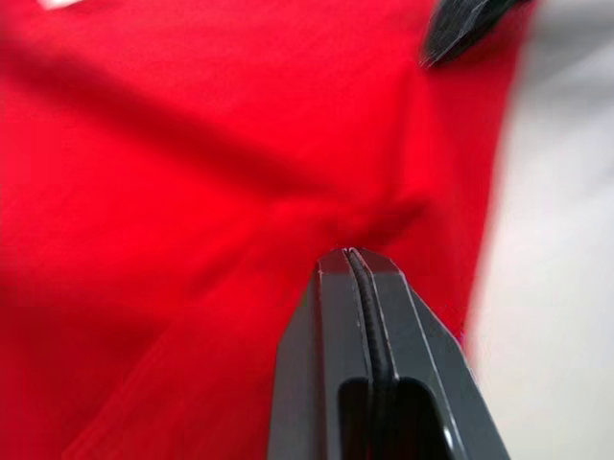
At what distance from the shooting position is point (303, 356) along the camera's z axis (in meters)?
0.06

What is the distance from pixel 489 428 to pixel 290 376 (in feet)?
0.10

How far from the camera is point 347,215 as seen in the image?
4.15 inches

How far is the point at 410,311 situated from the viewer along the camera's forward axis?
0.07 meters

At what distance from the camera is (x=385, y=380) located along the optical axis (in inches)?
2.25

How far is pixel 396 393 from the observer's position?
5.7 centimetres

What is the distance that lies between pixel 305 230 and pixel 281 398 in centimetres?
5.2

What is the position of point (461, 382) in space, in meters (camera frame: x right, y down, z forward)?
(0.023, 0.023, 0.056)

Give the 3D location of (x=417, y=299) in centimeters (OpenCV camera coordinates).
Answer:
(2.0, 1.3, 6.9)

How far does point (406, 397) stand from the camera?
0.185ft

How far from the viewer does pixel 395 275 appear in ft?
0.24

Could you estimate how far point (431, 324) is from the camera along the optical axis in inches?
2.56

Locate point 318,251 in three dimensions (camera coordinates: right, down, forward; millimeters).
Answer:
(3, 6, 98)

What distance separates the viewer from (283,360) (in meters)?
0.06
